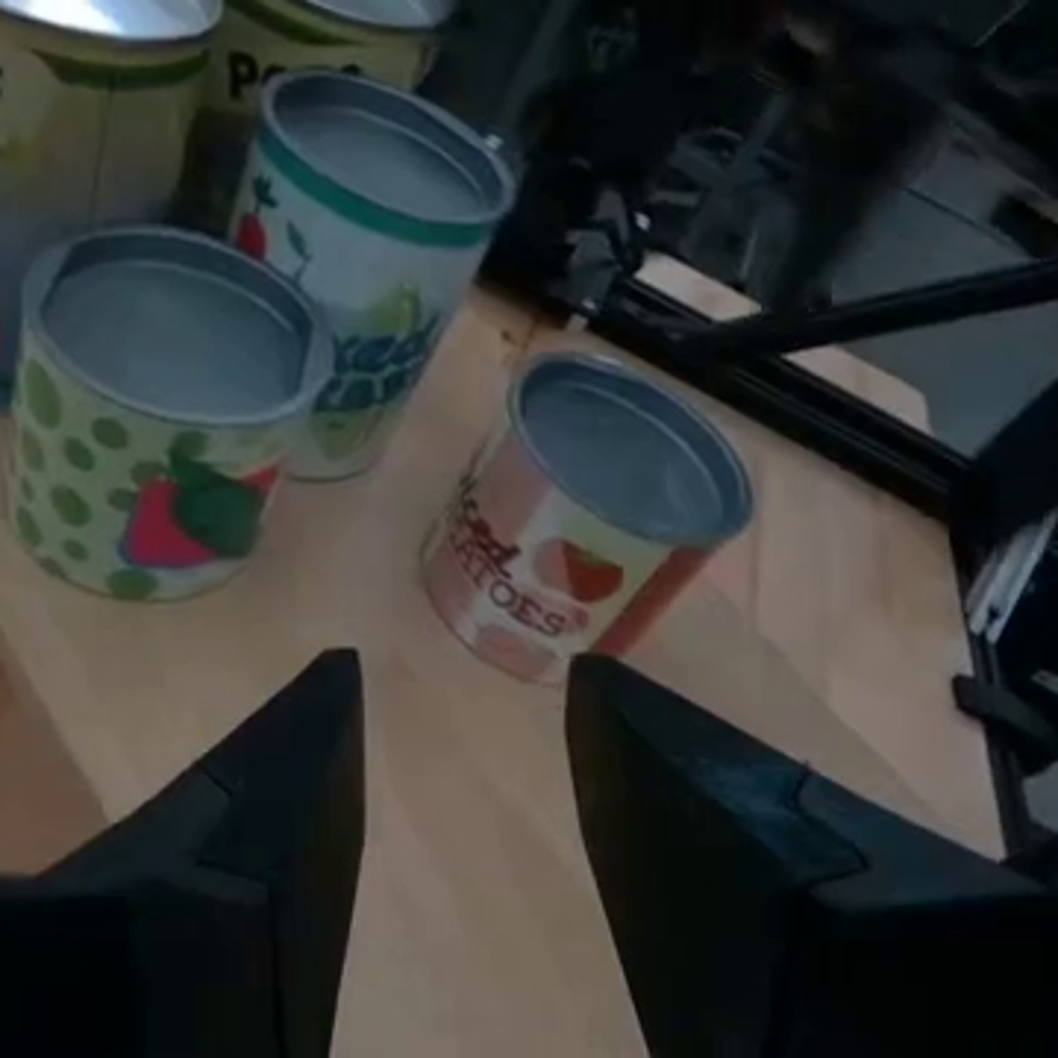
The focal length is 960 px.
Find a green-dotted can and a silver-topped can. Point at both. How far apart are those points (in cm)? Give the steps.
Green-dotted can: at (171, 339), depth ≈ 19.9 cm
Silver-topped can: at (374, 195), depth ≈ 21.7 cm
Gap across the image ≈ 5.6 cm
Depth gap = 21.7 - 19.9 = 1.8 cm
Straight-line distance = √(gap across the image² + depth gap²) = √(5.6² + 1.8²) = 5.9 cm
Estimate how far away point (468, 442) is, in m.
0.30
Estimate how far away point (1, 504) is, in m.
0.22
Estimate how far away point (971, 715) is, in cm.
54.8
